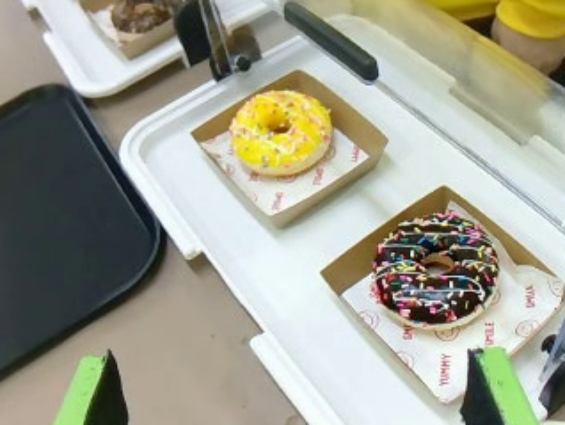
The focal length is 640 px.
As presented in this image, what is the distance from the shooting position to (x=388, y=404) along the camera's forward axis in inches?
17.37

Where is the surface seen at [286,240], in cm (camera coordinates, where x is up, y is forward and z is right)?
(-2.4, 54.5, 0.4)

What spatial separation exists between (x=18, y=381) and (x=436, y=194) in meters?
0.384

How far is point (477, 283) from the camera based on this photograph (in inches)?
17.54

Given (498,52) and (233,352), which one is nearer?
(498,52)

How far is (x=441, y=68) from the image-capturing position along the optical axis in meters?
0.399

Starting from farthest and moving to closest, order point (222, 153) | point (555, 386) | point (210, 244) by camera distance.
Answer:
1. point (222, 153)
2. point (210, 244)
3. point (555, 386)

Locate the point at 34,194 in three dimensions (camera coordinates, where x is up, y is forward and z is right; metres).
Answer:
(0.015, 0.645, -0.261)

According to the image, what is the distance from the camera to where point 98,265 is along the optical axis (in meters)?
0.571

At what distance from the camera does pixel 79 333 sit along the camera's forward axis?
1.737ft

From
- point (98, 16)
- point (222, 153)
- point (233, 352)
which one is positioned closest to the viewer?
point (233, 352)

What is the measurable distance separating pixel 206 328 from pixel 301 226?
0.387 ft

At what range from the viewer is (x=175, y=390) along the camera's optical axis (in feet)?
1.589

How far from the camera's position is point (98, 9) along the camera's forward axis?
827 millimetres

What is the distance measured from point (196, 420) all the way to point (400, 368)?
156 millimetres

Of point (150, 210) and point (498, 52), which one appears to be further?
point (150, 210)

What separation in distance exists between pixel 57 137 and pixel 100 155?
0.238ft

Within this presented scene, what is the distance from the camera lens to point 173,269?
554 millimetres

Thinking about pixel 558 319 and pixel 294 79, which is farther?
pixel 294 79

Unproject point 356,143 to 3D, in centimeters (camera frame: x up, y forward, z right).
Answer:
(6.4, 58.8, 6.8)

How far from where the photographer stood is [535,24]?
0.577 meters

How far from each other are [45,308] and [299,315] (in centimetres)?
23.4

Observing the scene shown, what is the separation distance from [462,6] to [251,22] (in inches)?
9.55
